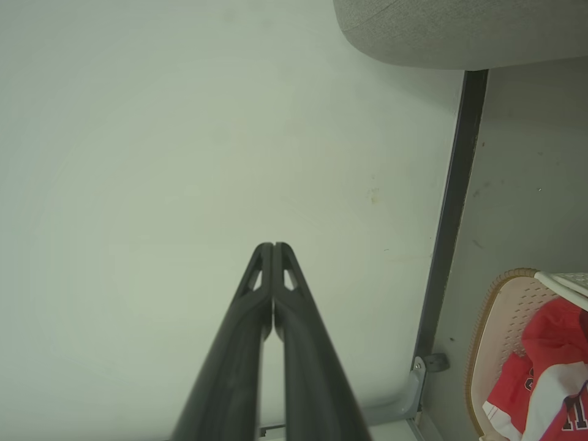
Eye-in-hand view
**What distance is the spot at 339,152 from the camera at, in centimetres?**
About 58.0 cm.

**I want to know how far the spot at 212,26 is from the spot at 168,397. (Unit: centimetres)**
About 82.4 cm.

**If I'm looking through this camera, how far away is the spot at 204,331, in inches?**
About 26.6 in.

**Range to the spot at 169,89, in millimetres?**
About 497 mm.

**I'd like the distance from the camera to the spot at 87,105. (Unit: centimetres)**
About 48.1 cm.

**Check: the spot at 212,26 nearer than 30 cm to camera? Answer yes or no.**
No.

